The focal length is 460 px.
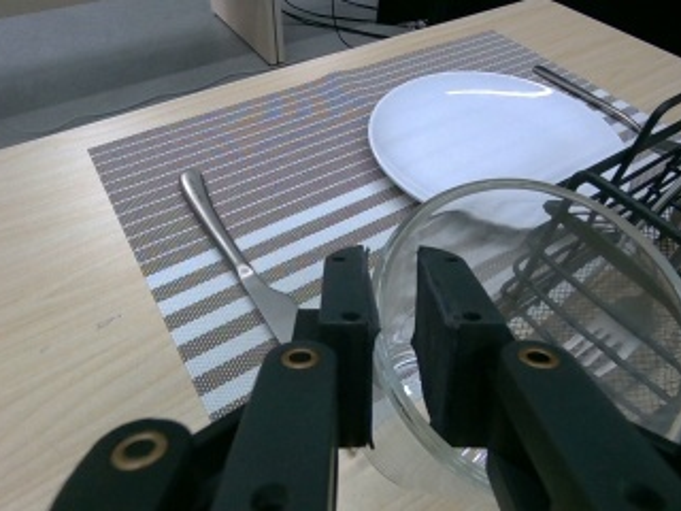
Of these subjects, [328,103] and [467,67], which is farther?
[467,67]

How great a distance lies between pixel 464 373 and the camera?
0.254ft

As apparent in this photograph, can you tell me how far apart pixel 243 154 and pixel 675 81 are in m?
0.439

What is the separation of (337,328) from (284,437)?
0.98 inches

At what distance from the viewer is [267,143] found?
0.377 metres

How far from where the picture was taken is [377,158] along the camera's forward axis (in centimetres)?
33.9

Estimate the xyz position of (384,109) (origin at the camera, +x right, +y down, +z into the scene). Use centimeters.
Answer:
(3.6, -12.1, 38.3)

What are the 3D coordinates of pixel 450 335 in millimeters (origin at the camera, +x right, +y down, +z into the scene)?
(18, 13, 77)

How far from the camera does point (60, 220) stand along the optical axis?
319mm

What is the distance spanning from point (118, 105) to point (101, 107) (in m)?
0.054

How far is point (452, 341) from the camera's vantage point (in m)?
0.076

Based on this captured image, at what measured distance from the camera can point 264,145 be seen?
37.5cm

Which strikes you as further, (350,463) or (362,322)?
(350,463)

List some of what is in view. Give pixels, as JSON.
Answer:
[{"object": "glass", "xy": [541, 328]}]

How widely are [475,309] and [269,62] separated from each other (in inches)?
73.79

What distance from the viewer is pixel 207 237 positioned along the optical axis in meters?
0.310

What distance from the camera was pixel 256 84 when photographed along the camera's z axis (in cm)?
43.6
